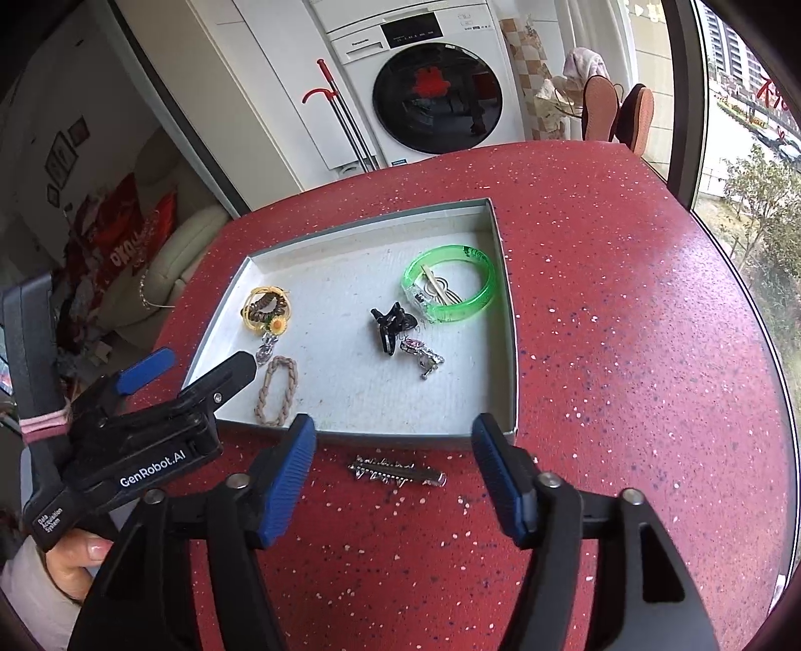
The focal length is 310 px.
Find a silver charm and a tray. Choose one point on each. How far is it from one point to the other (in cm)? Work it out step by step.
Silver charm: at (429, 360), depth ≈ 20.7 cm
Tray: at (360, 394), depth ≈ 22.0 cm
Difference across the image ≈ 5.5 cm
Depth difference = 22.0 - 20.7 = 1.3 cm
Straight-line distance = √(difference across the image² + depth difference²) = √(5.5² + 1.3²) = 5.7 cm
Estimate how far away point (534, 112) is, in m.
0.883
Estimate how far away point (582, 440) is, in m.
0.151
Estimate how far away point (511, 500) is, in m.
0.068
